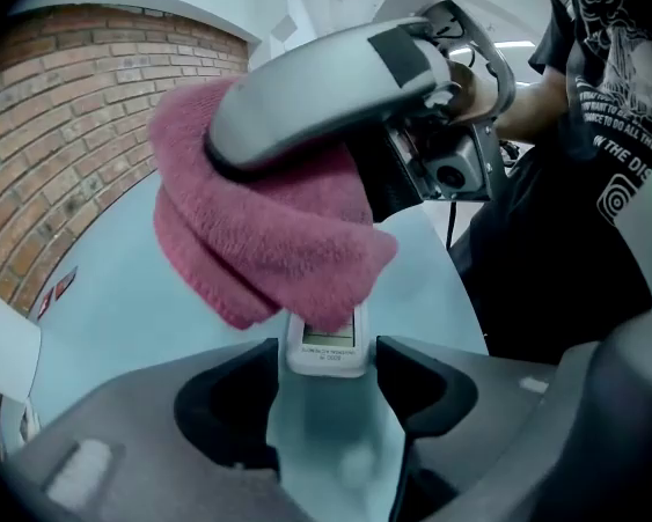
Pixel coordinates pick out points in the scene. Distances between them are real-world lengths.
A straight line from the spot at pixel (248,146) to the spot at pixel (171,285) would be 17.4 cm long.
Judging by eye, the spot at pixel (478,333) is 11.2 cm from the camera.
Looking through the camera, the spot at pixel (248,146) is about 4.6 cm away.
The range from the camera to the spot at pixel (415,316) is 12.5 cm.
